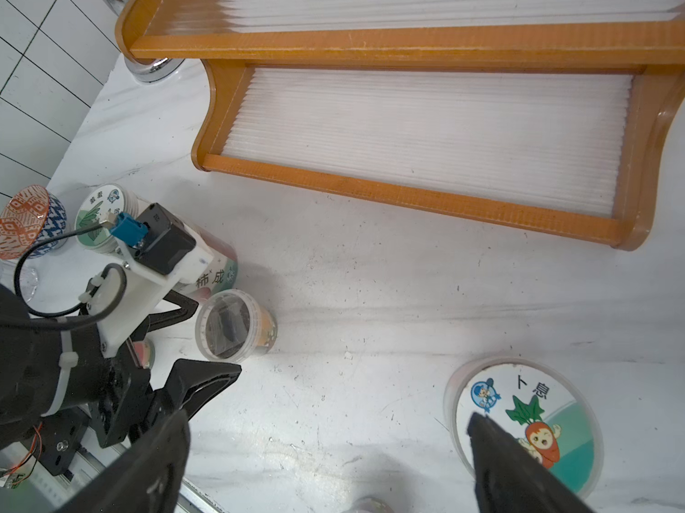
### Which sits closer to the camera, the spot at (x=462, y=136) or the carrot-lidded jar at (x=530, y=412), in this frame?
The carrot-lidded jar at (x=530, y=412)

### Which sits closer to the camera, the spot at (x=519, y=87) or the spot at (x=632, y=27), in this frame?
The spot at (x=632, y=27)

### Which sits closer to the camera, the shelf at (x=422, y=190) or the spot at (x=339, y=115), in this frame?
The shelf at (x=422, y=190)

